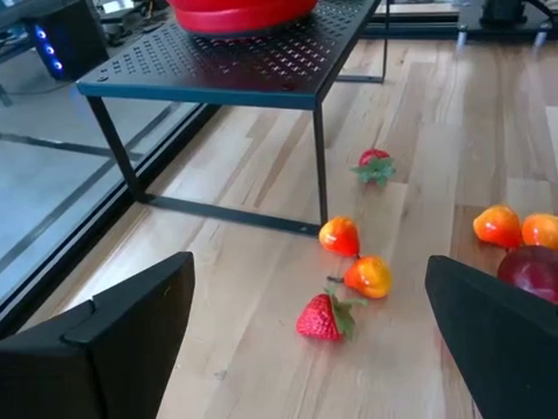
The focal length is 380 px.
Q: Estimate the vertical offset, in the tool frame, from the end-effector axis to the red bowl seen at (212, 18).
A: Go 10.3 cm up.
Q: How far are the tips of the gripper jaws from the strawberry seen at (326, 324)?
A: Distance is 15.5 cm.
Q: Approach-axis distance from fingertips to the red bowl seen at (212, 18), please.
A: Estimated 26.4 cm.
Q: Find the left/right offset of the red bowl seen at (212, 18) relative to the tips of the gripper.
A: Just about 7.0 cm to the left.
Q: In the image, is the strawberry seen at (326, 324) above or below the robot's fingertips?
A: The strawberry seen at (326, 324) appears below the robot's fingertips in the image.
